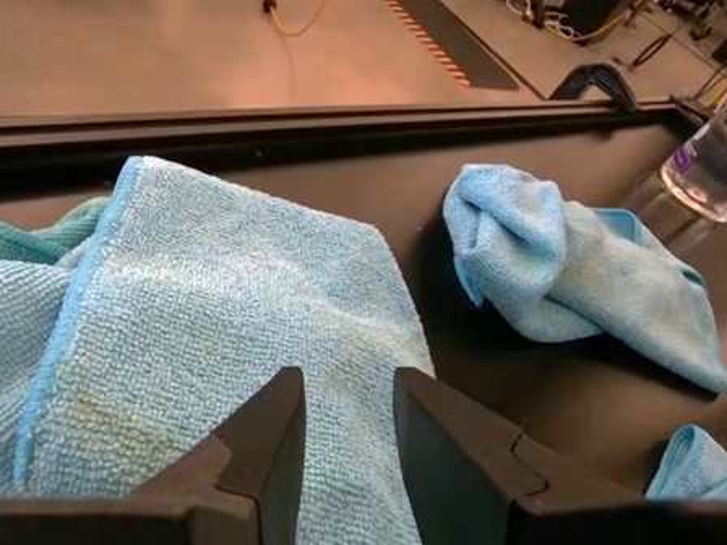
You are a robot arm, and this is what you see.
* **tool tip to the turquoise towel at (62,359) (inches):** 2.7
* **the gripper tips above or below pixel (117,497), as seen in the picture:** above
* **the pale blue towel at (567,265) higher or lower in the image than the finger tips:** higher
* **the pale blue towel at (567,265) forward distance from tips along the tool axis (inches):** 7.1
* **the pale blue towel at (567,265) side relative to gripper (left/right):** right
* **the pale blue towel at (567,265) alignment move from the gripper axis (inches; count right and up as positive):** 5.3, -1.0
